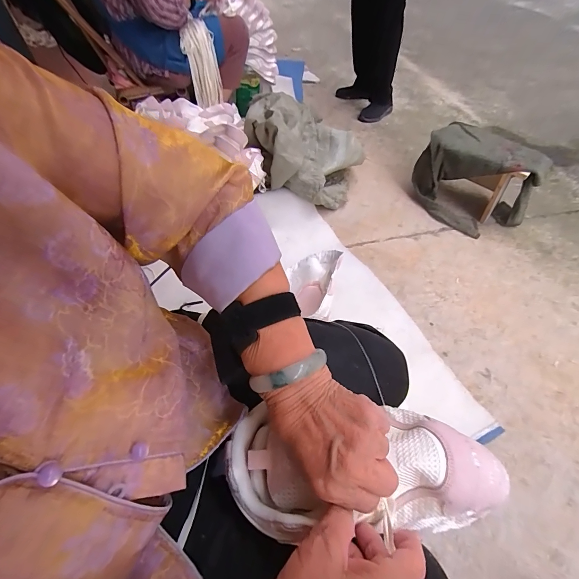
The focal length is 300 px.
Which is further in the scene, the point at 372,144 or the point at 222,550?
the point at 372,144

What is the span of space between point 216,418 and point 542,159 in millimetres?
1305

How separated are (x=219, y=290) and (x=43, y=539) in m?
0.17

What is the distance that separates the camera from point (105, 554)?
17.7 centimetres

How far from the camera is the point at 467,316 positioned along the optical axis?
37.04 inches

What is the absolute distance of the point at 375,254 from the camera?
1.08 meters

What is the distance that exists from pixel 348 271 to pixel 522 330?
0.56 metres

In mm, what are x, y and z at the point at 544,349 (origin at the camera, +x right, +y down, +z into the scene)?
(747, 177, 893)

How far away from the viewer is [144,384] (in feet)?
0.68

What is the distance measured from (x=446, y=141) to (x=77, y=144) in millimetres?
1271

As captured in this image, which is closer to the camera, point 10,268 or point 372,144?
point 10,268

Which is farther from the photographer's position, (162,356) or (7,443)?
(162,356)

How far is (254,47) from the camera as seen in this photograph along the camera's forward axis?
1.28 metres

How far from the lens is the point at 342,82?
2.01 meters

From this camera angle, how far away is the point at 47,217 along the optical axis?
162 millimetres

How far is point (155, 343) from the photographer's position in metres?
0.25

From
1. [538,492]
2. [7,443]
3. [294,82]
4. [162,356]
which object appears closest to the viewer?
[7,443]

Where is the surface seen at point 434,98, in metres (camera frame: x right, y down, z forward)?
(0.890, -1.169, 1.863)

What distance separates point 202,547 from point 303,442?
152 mm

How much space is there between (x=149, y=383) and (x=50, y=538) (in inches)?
3.47

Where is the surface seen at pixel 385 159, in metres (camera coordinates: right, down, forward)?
(0.456, -0.621, 1.448)

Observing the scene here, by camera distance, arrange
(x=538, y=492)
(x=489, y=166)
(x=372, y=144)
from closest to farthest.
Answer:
1. (x=538, y=492)
2. (x=489, y=166)
3. (x=372, y=144)

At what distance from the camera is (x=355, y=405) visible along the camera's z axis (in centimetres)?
22.7
